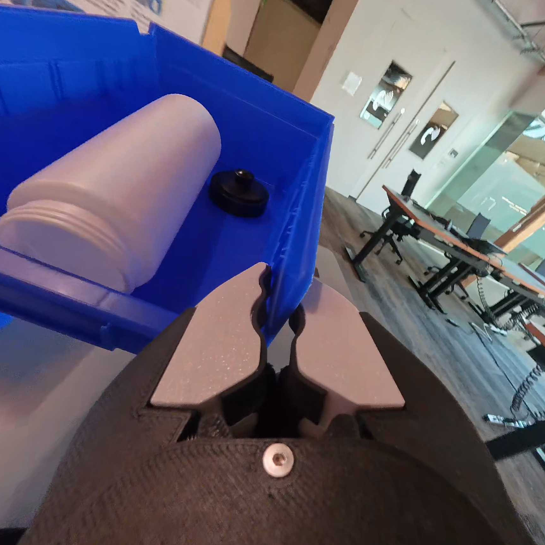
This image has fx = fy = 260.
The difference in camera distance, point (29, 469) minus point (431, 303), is -266 cm.
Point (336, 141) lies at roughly 447 cm from the camera.
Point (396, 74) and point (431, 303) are 349 cm apart.
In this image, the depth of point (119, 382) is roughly 7 cm.
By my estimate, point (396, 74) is 394 cm from the camera.
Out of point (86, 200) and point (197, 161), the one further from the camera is point (197, 161).
